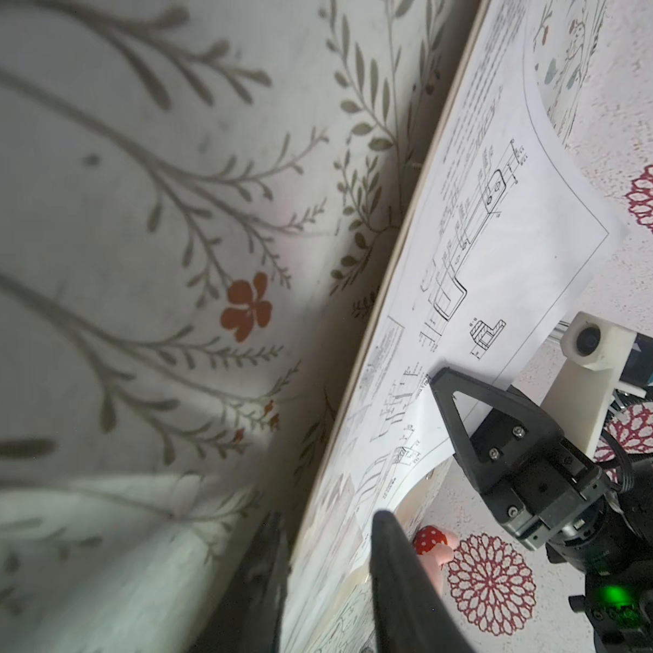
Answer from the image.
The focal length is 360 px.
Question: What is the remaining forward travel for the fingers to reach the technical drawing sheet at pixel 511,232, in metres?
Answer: Approx. 0.149 m

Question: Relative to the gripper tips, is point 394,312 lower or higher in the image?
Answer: Higher

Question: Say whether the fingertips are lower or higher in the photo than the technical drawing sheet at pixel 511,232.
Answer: Lower

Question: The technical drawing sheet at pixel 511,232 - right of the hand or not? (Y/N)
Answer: Y

